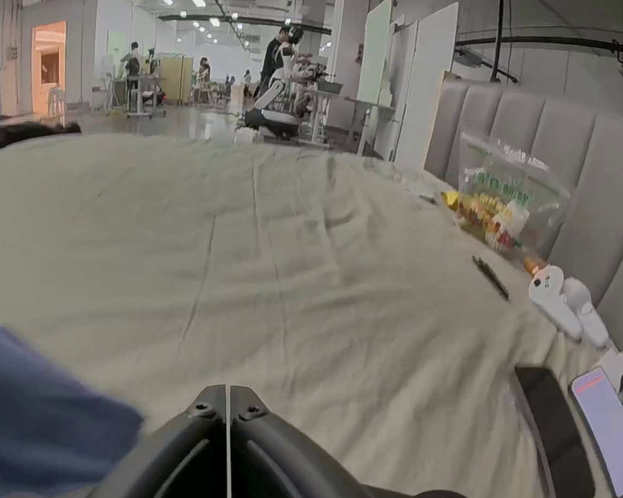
### How do the spot at pixel x=41, y=466 and the spot at pixel x=130, y=32 compare, which is closer to the camera?
spot at pixel x=41, y=466

### How do the spot at pixel x=197, y=53 and the spot at pixel x=360, y=374 compare, which is closer to the camera?
spot at pixel x=360, y=374

### How do the spot at pixel x=299, y=490 and the spot at pixel x=266, y=15 compare, which is closer to the camera?
spot at pixel x=299, y=490

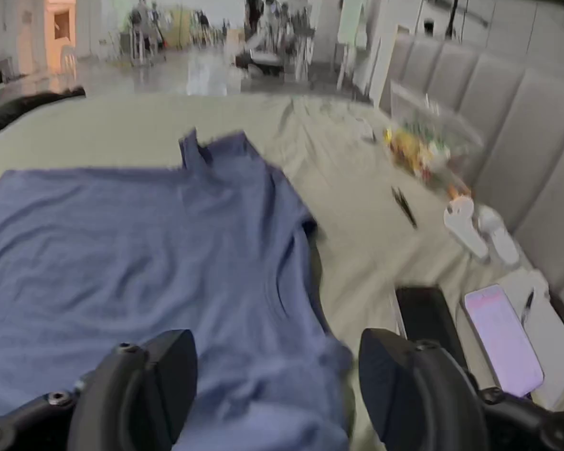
### How do the spot at pixel x=283, y=116 and the spot at pixel x=119, y=190 compare, which is closer to the camera?
spot at pixel x=119, y=190

### How do the spot at pixel x=145, y=378 and the spot at pixel x=239, y=174 compare, which is closer to the camera?
spot at pixel x=145, y=378

### How do the spot at pixel x=164, y=393 and the spot at pixel x=47, y=153 compare, which is closer to the camera?
spot at pixel x=164, y=393

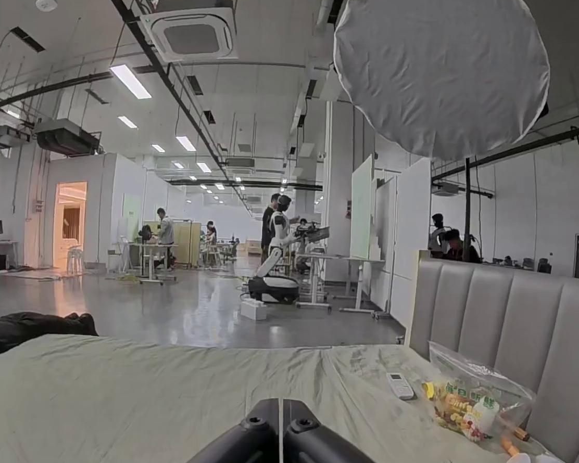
### How do the spot at pixel x=143, y=298 and the spot at pixel x=298, y=17 compare, which is closer to the camera?
spot at pixel x=143, y=298

### How do the spot at pixel x=316, y=56 and the spot at pixel x=473, y=86 compare, which is closer to the camera?
spot at pixel x=473, y=86

### How do the spot at pixel x=481, y=391 and the spot at pixel x=540, y=222 compare, which is closer to the camera?
spot at pixel x=481, y=391

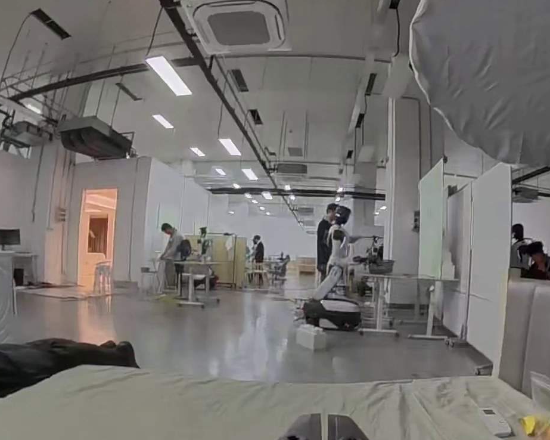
### How do the spot at pixel x=485, y=322 and the spot at pixel x=392, y=392 compare, which is closer to the camera?
spot at pixel x=392, y=392

### How do the spot at pixel x=451, y=195 and the spot at pixel x=127, y=267 compare, which is closer to the camera?
spot at pixel x=451, y=195

### How do the spot at pixel x=207, y=338 and the spot at pixel x=545, y=427 compare, which is closer to the camera?
spot at pixel x=545, y=427

